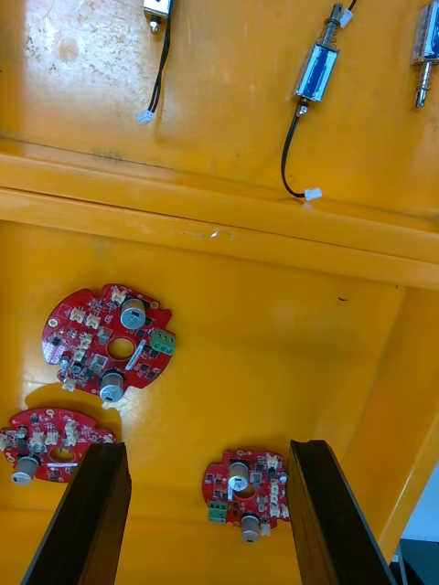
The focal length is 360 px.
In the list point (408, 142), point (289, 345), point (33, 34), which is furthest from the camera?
point (289, 345)

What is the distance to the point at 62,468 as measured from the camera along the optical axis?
0.298 m

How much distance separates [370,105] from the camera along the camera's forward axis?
0.223 m

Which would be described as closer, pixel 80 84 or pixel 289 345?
pixel 80 84

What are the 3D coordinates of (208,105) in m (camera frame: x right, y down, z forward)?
(-0.002, -0.110, 0.220)

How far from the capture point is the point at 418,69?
0.711ft

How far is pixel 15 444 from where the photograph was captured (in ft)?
0.923

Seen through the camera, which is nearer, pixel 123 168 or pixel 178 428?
pixel 123 168

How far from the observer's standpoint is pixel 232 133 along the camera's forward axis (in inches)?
8.90

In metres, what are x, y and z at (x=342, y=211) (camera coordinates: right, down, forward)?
(0.074, -0.040, 0.201)

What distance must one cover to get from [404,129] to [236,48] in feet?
0.387

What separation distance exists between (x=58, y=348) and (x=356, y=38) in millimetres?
276

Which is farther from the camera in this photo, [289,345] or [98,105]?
[289,345]

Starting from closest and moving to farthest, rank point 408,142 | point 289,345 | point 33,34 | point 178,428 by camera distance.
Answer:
point 33,34
point 408,142
point 289,345
point 178,428

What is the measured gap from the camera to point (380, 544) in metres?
0.262

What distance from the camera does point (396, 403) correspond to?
26.1 cm

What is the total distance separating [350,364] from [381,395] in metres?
0.033

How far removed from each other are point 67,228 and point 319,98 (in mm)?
159

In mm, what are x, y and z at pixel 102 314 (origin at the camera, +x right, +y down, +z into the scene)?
(-74, 22, 247)

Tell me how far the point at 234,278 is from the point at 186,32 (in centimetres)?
15.4

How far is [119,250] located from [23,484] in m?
0.205

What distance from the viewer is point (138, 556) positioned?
1.025 ft

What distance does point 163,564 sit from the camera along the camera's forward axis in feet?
1.020
